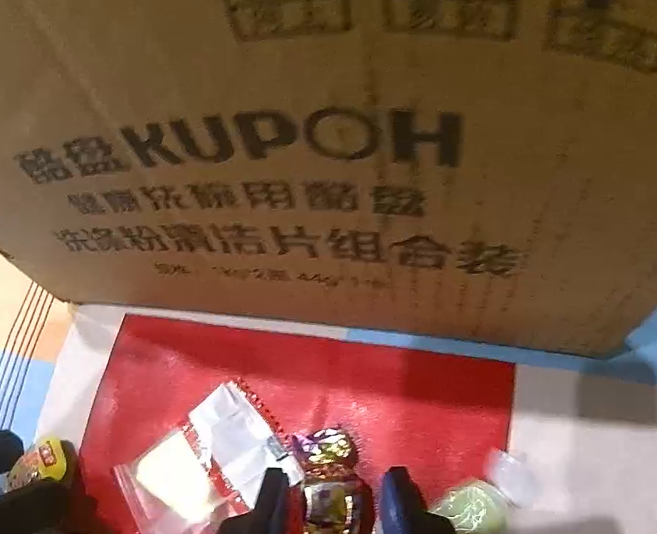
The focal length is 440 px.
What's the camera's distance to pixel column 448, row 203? 8.2 centimetres.
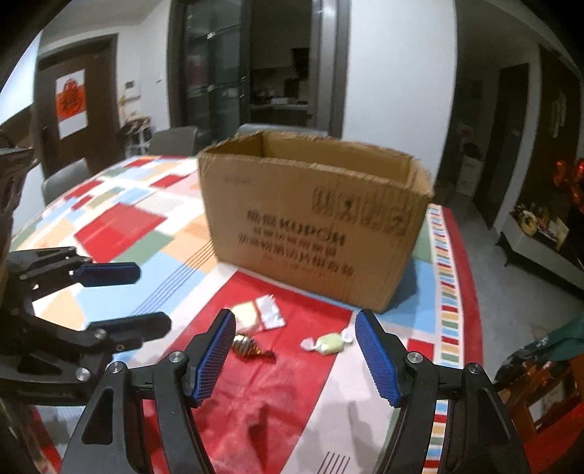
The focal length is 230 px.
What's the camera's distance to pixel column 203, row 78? 132.6 centimetres.
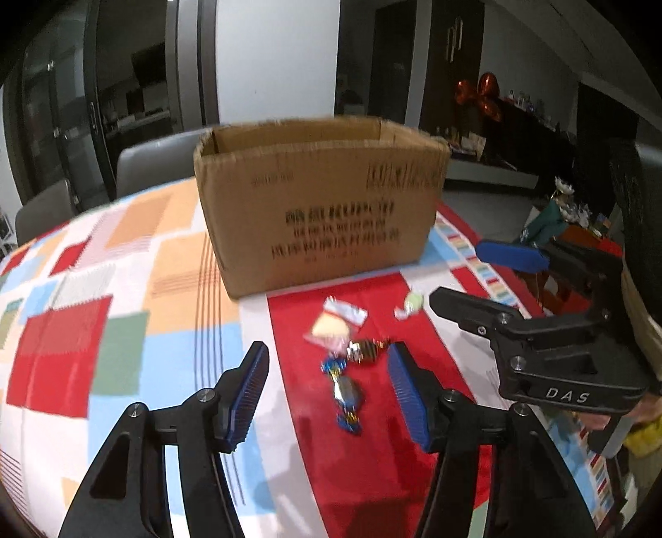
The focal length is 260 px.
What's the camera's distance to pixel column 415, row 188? 22.2 centimetres.
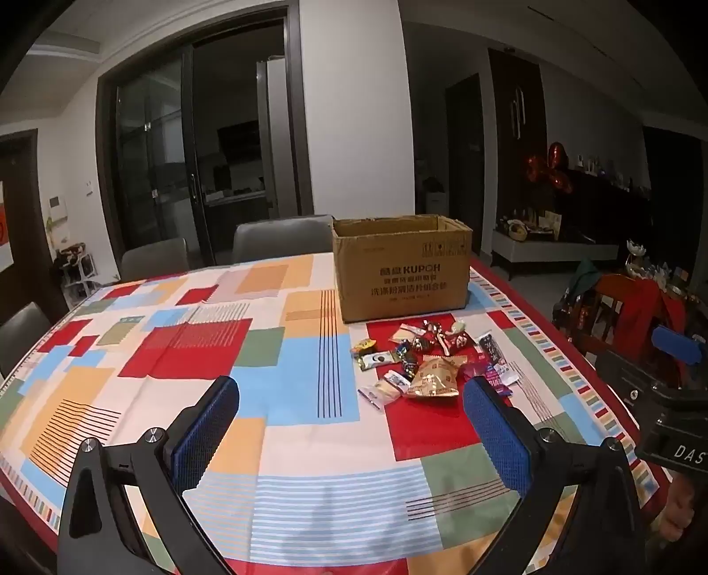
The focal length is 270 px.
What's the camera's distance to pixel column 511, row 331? 40.7 centimetres.
